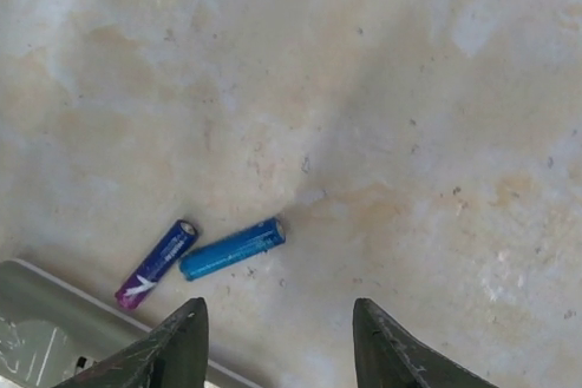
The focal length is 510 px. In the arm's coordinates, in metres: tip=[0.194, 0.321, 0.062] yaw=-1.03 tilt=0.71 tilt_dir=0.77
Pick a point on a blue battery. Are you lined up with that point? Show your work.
Blue battery: at (261, 236)
Where the gripper would land, going straight down: (307, 270)
Error right in the image: about -0.016 m
Error up in the image: about 0.014 m
Image right, in the arm's axes = (cos(yaw), sin(yaw)) = (cos(-1.03), sin(-1.03)) = (0.515, -0.857)
Image up, in the arm's axes = (-sin(yaw), cos(yaw)) = (0.857, 0.515)
Move = error right * image right + error up * image up = -0.016 * (0.515, -0.857) + 0.014 * (0.857, 0.515) = (0.004, 0.021) m
New position = tip + move = (0.194, 0.321) + (0.004, 0.021) = (0.198, 0.342) m
Length of the move = sqrt(0.004^2 + 0.021^2) = 0.021 m
Lined up (within 0.02 m)? 0.021 >= 0.02, so no
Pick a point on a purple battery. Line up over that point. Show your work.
Purple battery: at (177, 241)
Where the gripper would land, going straight down: (307, 270)
Error right in the image: about -0.049 m
Error up in the image: about 0.010 m
Image right, in the arm's axes = (cos(yaw), sin(yaw)) = (cos(-1.03), sin(-1.03)) = (0.515, -0.857)
Image up, in the arm's axes = (-sin(yaw), cos(yaw)) = (0.857, 0.515)
Move = error right * image right + error up * image up = -0.049 * (0.515, -0.857) + 0.010 * (0.857, 0.515) = (-0.017, 0.047) m
New position = tip + move = (0.194, 0.321) + (-0.017, 0.047) = (0.177, 0.368) m
Length of the move = sqrt((-0.017)^2 + 0.047^2) = 0.050 m
Lined up to begin with (within 0.02 m)? 0.050 >= 0.02, so no
